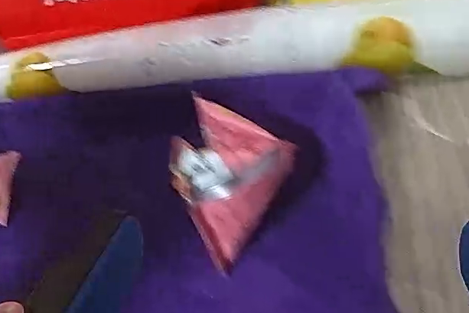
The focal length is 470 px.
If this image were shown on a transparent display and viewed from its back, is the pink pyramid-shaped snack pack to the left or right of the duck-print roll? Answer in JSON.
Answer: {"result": "right"}
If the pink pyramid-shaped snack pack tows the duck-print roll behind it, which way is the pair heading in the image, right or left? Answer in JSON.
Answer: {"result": "left"}
